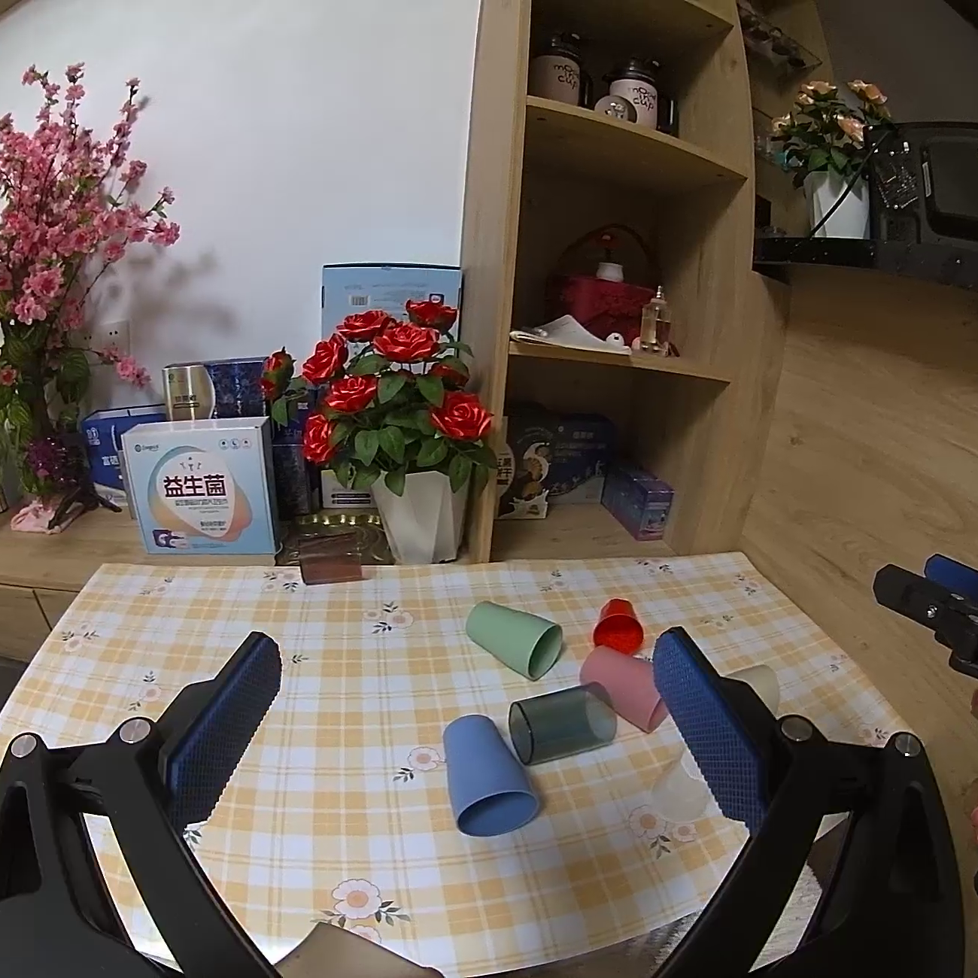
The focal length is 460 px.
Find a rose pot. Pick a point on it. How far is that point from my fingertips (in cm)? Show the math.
Where the fingertips would meet: pixel (463, 620), depth ~ 13.1 cm
Rose pot: pixel (423, 520), depth ~ 71.1 cm
Ahead = object depth - fingertip depth = 71.1 - 13.1 = 58.0 cm
Right of the fingertips ~ -6.3 cm
Down from the fingertips ~ -0.2 cm
Straight-line distance = sqrt(ahead**2 + right**2 + down**2) = sqrt(58.0**2 + (-6.3)**2 + (-0.2)**2) = 58.3 cm
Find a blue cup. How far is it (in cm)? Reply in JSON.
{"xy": [481, 758], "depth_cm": 34.1}
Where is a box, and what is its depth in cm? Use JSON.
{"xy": [201, 480], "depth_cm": 69.0}
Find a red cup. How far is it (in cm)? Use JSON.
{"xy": [619, 630], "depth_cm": 55.7}
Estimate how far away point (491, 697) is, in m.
0.486
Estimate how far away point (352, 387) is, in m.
0.559
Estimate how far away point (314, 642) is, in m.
0.543
